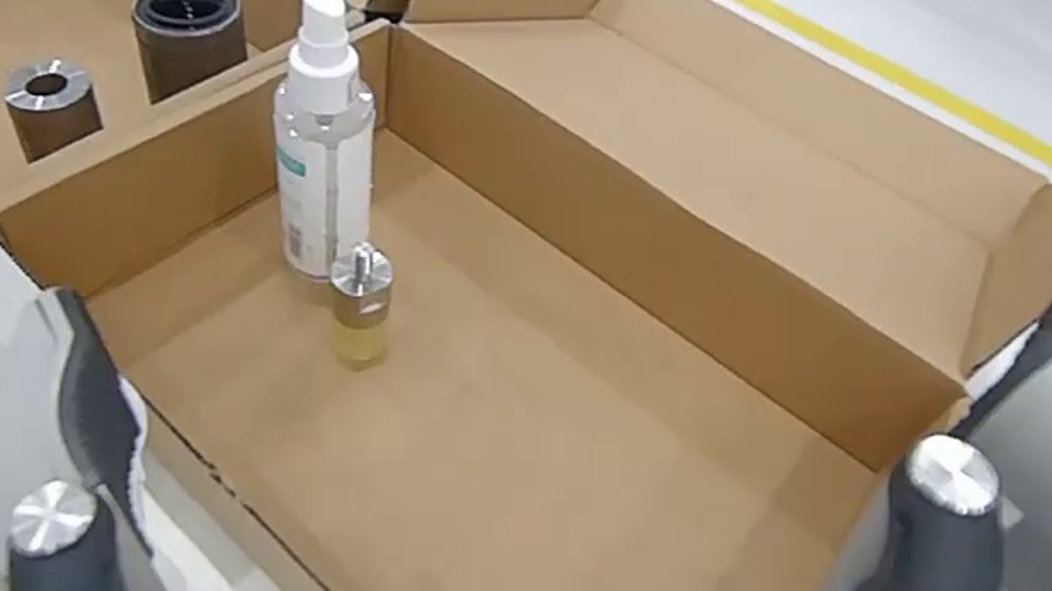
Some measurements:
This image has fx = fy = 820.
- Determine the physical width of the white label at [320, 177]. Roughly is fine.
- about 4 cm
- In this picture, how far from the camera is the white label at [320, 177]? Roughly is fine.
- about 34 cm
